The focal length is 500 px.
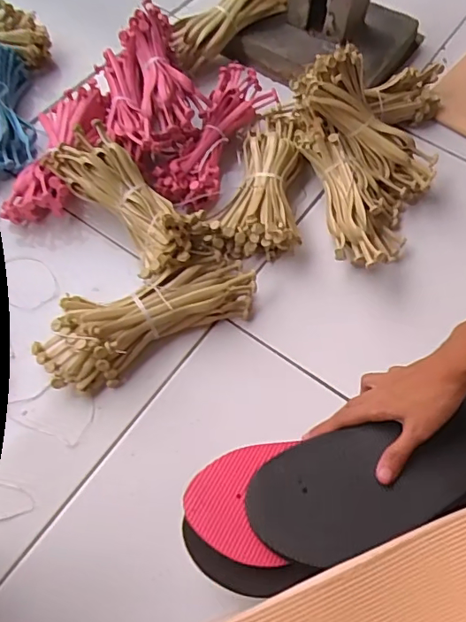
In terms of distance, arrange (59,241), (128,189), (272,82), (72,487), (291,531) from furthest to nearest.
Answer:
(272,82)
(59,241)
(128,189)
(72,487)
(291,531)

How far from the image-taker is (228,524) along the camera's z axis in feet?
1.373

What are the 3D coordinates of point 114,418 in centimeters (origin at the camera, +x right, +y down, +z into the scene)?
(-12.4, 11.3, 52.9)

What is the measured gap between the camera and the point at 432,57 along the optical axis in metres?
0.766

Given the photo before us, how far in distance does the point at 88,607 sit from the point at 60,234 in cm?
43.3

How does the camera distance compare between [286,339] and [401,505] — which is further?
[286,339]

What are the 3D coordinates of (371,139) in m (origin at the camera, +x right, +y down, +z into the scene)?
(0.169, -0.209, 0.611)

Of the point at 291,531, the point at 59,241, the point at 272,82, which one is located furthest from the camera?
the point at 272,82

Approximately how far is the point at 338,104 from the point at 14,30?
476 millimetres

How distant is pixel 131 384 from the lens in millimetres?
546

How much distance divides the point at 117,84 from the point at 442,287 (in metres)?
0.494

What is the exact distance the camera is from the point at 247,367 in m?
0.556

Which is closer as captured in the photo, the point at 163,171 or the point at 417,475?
the point at 417,475

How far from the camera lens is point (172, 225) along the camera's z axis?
1.781ft

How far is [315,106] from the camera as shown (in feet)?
1.987

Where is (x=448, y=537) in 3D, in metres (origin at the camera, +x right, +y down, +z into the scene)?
(0.154, 0.161, 0.359)

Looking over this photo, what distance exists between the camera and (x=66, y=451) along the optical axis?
1.675 feet

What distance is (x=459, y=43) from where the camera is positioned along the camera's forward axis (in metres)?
0.782

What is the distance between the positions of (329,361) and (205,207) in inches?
9.68

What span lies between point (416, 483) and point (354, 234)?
27.8 centimetres

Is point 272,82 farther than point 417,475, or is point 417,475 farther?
point 272,82

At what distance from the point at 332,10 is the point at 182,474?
62.8 cm

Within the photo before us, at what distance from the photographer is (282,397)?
1.819 ft
